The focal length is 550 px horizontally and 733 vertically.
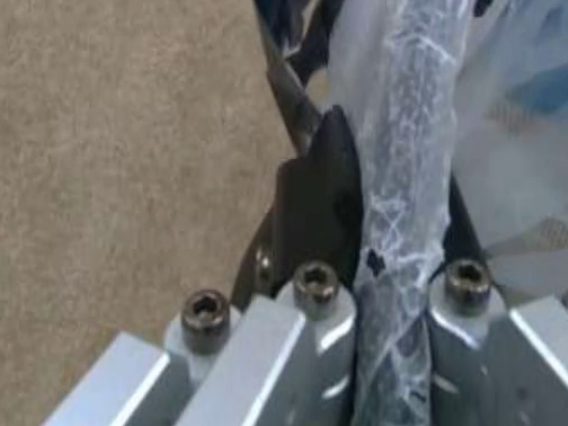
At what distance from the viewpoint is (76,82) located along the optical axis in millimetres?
447

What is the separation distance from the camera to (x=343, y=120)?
0.13 metres

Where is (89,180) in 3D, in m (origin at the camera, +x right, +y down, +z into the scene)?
(-0.147, -0.019, 0.426)

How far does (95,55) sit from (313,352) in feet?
1.35

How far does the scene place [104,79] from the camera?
450mm

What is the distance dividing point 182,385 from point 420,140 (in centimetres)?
5.4

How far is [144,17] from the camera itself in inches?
18.45

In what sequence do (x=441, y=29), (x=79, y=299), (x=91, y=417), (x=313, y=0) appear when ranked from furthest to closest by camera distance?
(x=79, y=299) > (x=313, y=0) > (x=441, y=29) > (x=91, y=417)

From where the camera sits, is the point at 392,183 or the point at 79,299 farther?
the point at 79,299

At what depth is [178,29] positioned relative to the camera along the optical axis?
46.9 cm

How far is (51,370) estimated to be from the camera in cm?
38.9

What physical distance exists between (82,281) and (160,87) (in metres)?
0.13

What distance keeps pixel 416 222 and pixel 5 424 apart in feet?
1.18

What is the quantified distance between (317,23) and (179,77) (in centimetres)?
31.6

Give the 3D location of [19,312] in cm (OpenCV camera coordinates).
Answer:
(-18.4, 5.2, 39.8)

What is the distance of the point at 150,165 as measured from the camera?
43.5 cm

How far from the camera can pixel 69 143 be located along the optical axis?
0.43 metres

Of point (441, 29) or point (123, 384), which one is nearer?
point (123, 384)

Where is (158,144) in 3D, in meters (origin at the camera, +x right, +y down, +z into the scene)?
(-0.098, -0.041, 0.440)

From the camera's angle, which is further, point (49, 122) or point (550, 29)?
point (49, 122)

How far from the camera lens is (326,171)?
0.12m

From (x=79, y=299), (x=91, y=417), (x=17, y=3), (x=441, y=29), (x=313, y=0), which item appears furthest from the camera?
(x=17, y=3)

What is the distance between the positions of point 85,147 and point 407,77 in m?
0.38
